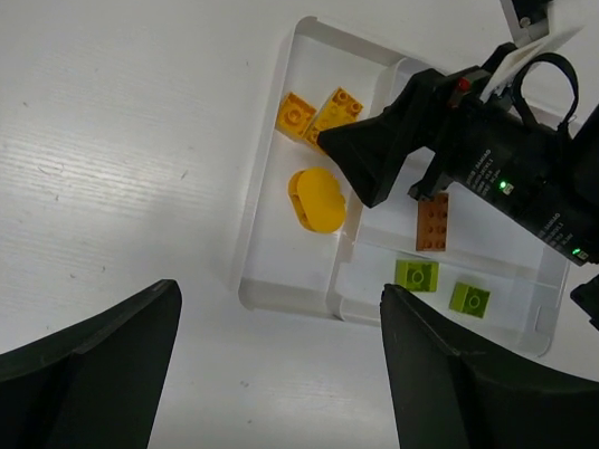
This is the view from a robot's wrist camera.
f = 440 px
Query: How far into the scene is the surface at (x=533, y=30), counting from the camera, in cm? A rough figure will do.
Result: 25
Query: Depth of the surface at (x=474, y=306) from the viewer, in cm? A rough figure will do.
Result: 48
Query: Verify: the surface at (x=574, y=297) has smaller depth from the camera than the surface at (x=140, y=139).
Result: Yes.
Query: Taking depth into account, what's the distance between the surface at (x=154, y=123) and the surface at (x=574, y=297), in cm? A rough figure will do.
Result: 35
Query: How far away from the viewer does the surface at (x=20, y=56) sit, in cm? A rough figure will do.
Result: 36
Query: need distance the surface at (x=474, y=306) to the surface at (x=140, y=139)
Report lengths in cm. A rough figure will do.
Result: 38
Query: What is the depth value of the surface at (x=154, y=123), in cm? A rough figure will do.
Result: 39
Query: Need depth of the surface at (x=172, y=418) from the camera. Report lengths in cm. A rough figure will do.
Result: 41
